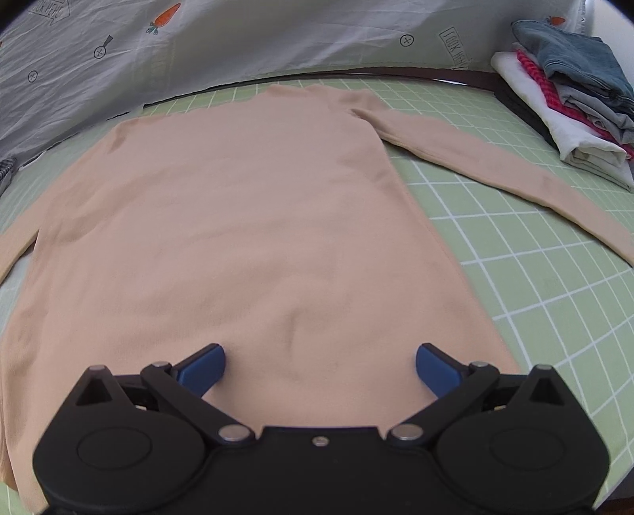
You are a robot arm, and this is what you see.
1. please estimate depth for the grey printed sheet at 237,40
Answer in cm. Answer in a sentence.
The depth at the grey printed sheet at 237,40 is 37.7 centimetres.
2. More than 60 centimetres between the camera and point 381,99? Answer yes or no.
No.
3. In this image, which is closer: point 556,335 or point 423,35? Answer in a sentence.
Between point 556,335 and point 423,35, the one that comes first in depth is point 556,335.
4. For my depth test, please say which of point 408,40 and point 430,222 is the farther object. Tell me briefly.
For point 408,40 versus point 430,222, the deeper object is point 408,40.
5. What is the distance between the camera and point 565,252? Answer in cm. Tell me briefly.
The distance between the lens and point 565,252 is 20.7 centimetres.
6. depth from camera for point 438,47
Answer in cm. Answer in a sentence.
The distance from the camera to point 438,47 comes out to 40.9 centimetres.
